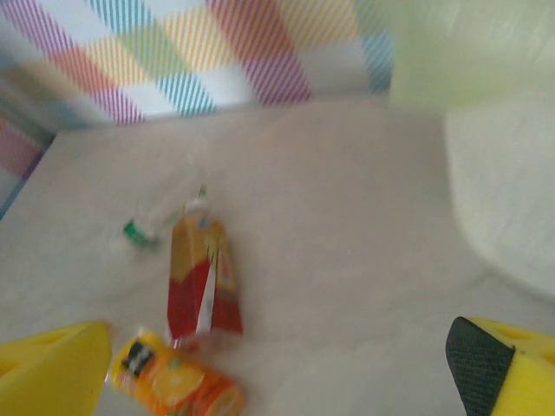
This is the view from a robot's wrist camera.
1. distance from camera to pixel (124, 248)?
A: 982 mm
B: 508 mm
B
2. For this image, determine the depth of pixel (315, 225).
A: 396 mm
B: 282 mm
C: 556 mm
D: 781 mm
A
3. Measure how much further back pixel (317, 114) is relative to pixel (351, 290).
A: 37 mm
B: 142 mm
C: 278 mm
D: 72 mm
B
